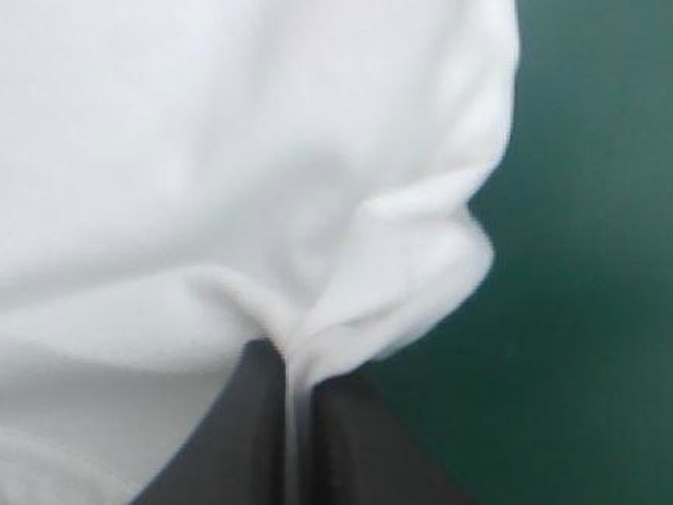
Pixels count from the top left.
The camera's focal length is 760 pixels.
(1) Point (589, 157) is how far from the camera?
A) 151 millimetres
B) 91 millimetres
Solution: A) 151 millimetres
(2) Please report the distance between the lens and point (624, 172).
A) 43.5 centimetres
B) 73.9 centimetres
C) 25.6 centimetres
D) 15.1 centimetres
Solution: D) 15.1 centimetres
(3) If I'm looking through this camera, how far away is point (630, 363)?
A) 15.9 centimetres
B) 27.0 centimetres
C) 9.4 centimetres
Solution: A) 15.9 centimetres
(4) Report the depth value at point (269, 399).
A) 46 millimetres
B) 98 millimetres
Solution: B) 98 millimetres
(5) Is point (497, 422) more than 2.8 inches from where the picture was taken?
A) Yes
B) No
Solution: A) Yes
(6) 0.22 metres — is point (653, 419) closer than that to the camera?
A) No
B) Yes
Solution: B) Yes
